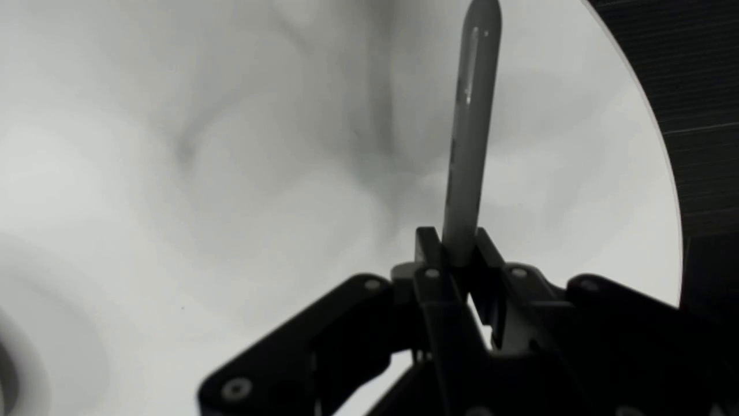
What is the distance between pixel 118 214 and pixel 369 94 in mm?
168

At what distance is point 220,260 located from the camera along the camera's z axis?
0.876ft

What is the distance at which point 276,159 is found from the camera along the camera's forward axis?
0.24 meters

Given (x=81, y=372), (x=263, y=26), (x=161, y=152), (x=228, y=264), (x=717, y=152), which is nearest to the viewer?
(x=263, y=26)

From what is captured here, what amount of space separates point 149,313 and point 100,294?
0.03 metres

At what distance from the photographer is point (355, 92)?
0.22 m

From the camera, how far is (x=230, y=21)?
0.690 feet

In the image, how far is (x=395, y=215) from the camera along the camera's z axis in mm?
252

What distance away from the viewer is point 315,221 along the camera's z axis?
25.4 cm

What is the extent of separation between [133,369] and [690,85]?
1.11 metres

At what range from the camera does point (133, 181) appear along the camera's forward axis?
0.25 metres

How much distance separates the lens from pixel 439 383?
7.7cm

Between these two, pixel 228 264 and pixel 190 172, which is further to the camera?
pixel 228 264

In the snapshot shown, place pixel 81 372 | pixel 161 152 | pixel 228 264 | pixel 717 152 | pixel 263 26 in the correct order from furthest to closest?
pixel 717 152, pixel 81 372, pixel 228 264, pixel 161 152, pixel 263 26

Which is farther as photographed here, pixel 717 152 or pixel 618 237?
pixel 717 152

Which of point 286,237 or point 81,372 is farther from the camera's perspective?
point 81,372

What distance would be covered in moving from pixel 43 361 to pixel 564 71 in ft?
1.28

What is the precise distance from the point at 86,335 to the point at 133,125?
0.16 metres

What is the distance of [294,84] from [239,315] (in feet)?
0.52

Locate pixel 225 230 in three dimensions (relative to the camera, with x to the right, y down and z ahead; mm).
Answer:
(-90, 13, 258)

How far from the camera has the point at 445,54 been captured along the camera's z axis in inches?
8.44

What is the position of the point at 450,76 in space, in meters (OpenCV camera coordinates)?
(0.040, -0.069, 0.219)

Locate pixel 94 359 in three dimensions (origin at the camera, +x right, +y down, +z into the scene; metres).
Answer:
(-0.199, 0.107, 0.302)
